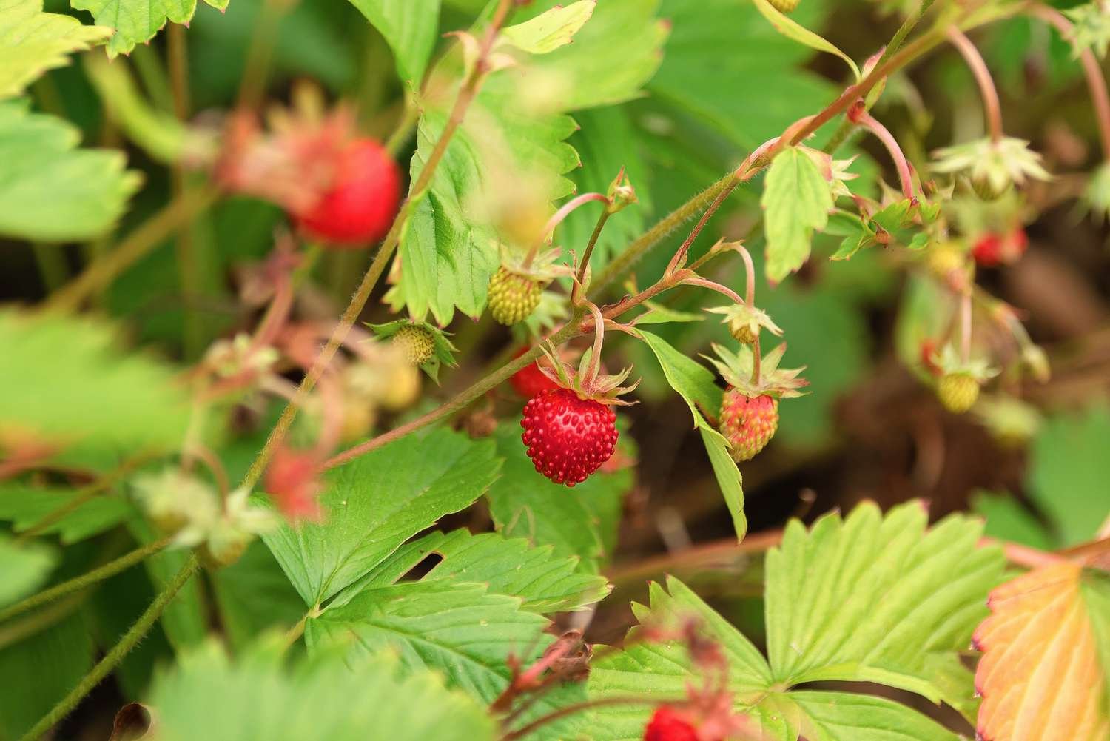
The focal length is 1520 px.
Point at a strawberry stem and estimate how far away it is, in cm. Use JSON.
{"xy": [980, 80], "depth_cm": 19.2}
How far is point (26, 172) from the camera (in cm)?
15.9
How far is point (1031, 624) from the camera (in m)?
0.225
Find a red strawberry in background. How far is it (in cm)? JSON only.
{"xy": [573, 420], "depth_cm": 19.7}
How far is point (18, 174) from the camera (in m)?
0.159
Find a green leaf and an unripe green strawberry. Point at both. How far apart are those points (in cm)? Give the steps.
Green leaf: pixel (499, 570), depth: about 20.4 cm
Unripe green strawberry: pixel (748, 423), depth: about 19.9 cm
Difference across the image: about 3.8 cm
Depth difference = 20.4 - 19.9 = 0.5 cm
Total distance = sqrt(difference across the image^2 + depth difference^2) = sqrt(3.8^2 + 0.5^2) = 3.8 cm
